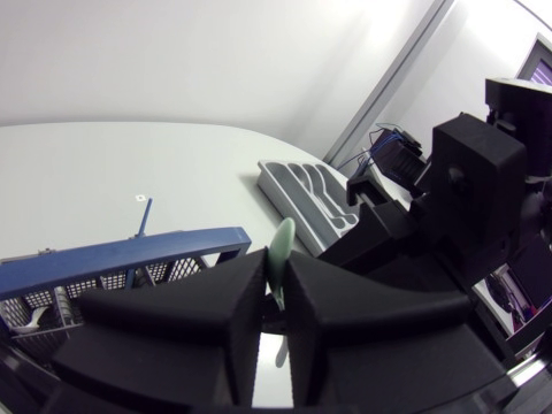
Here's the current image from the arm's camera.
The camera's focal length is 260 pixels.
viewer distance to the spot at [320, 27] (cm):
72.1
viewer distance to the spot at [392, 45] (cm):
103.8
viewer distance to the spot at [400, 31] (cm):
98.3
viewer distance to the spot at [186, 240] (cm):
15.8
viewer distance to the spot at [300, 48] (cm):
75.7
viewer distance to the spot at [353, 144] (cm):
95.4
